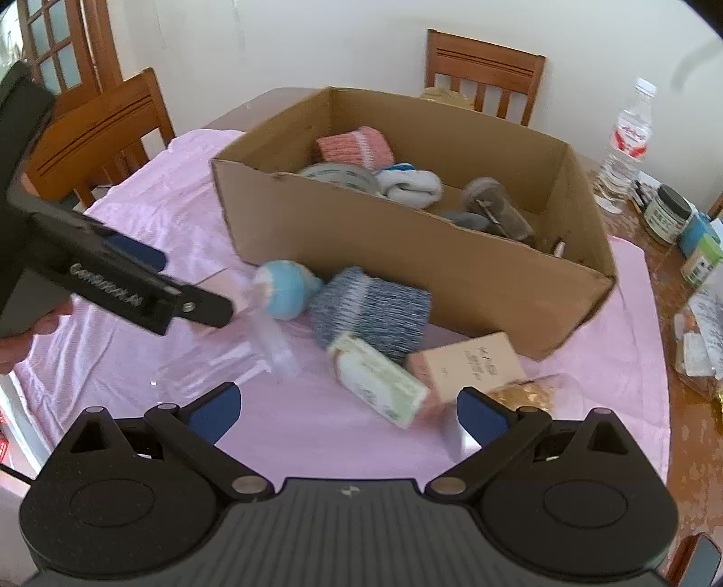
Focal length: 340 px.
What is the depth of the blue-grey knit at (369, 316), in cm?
22.9
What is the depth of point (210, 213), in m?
0.352
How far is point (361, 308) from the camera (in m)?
0.219
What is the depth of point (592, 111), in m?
0.762
